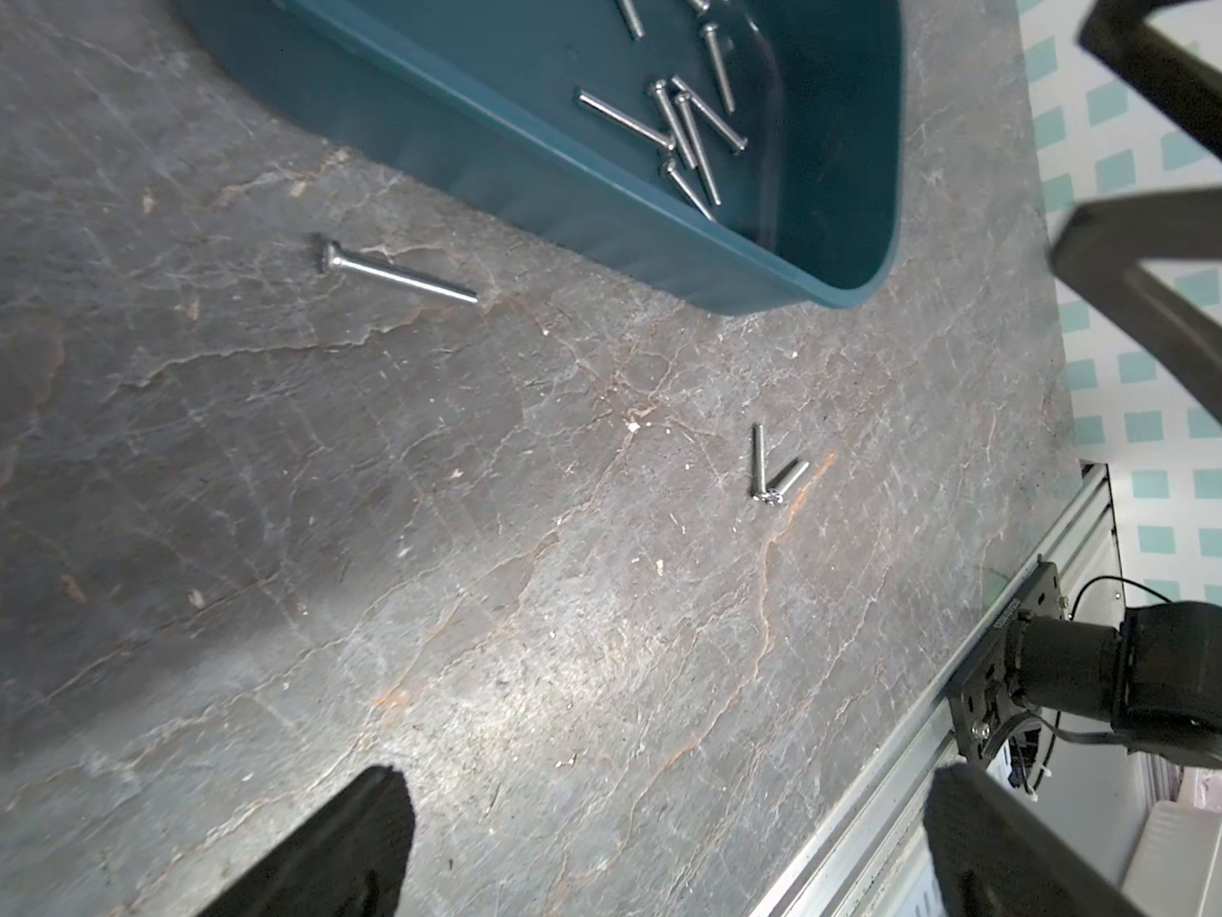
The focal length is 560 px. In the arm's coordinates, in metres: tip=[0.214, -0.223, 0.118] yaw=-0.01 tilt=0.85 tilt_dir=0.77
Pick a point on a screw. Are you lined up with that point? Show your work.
Screw: pixel (338, 260)
Spot straight below the gripper: (453, 681)
Offset right in the picture ≈ -0.037 m
Offset up in the picture ≈ 0.113 m
Picture right, in the arm's axes = (cos(yaw), sin(yaw)) = (cos(-0.01), sin(-0.01)) = (1.000, -0.010)
Picture up, in the arm's axes = (-sin(yaw), cos(yaw)) = (0.010, 1.000)
Move = offset right × picture right + offset up × picture up = -0.037 × (1.000, -0.010) + 0.113 × (0.010, 1.000) = (-0.036, 0.113) m
Goal = tip + move = (0.214, -0.223) + (-0.036, 0.113) = (0.178, -0.110) m
Length of the move = √((-0.036)² + 0.113²) = 0.119 m
Lined up (within 0.02 m)? 0.119 ≥ 0.02, so no
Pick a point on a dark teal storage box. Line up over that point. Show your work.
Dark teal storage box: pixel (433, 83)
Spot straight below the gripper: (453, 681)
Offset right in the picture ≈ -0.031 m
Offset up in the picture ≈ 0.127 m
Picture right, in the arm's axes = (cos(yaw), sin(yaw)) = (cos(-0.01), sin(-0.01)) = (1.000, -0.010)
Picture up, in the arm's axes = (-sin(yaw), cos(yaw)) = (0.010, 1.000)
Move = offset right × picture right + offset up × picture up = -0.031 × (1.000, -0.010) + 0.127 × (0.010, 1.000) = (-0.030, 0.127) m
Goal = tip + move = (0.214, -0.223) + (-0.030, 0.127) = (0.184, -0.096) m
Length of the move = √((-0.030)² + 0.127²) = 0.130 m
Already lined up (within 0.02 m)? 0.130 ≥ 0.02, so no
